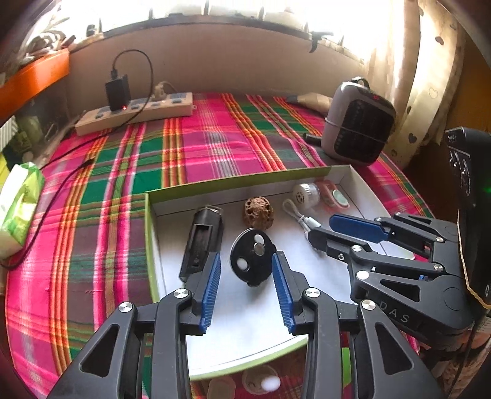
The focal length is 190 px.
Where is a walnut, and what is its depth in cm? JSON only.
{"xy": [258, 212], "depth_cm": 16.1}
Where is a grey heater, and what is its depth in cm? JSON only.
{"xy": [359, 123], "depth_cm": 22.4}
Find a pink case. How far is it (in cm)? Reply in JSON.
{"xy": [334, 196], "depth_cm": 19.5}
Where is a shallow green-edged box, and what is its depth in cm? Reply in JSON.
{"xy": [215, 184], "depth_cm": 16.9}
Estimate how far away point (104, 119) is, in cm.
25.4
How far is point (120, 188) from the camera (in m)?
0.188
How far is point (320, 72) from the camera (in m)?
0.435
